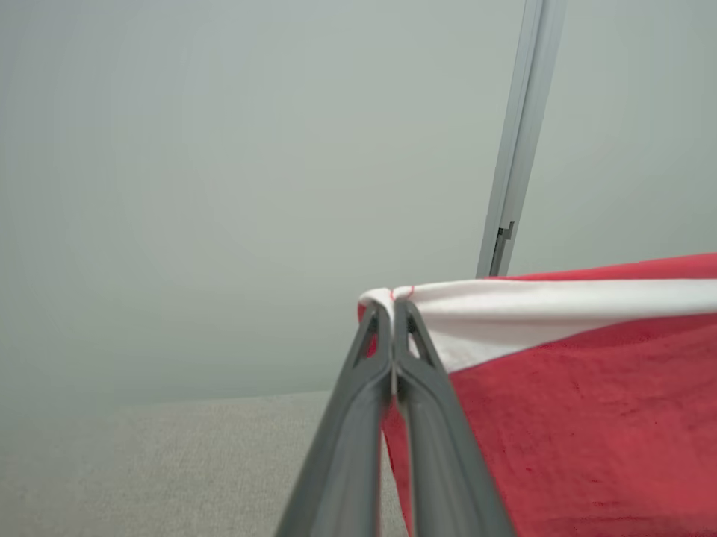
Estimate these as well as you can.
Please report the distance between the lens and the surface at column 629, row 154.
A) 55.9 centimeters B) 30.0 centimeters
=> A
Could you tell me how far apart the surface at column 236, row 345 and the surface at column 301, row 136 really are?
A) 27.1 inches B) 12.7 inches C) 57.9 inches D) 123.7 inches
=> B
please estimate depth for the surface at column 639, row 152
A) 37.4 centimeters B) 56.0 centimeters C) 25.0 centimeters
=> B
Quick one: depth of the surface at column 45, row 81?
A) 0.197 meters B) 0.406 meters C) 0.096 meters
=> B
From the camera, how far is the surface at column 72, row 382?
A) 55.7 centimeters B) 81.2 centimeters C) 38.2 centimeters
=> A
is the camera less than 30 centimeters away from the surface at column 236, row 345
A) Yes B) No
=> B
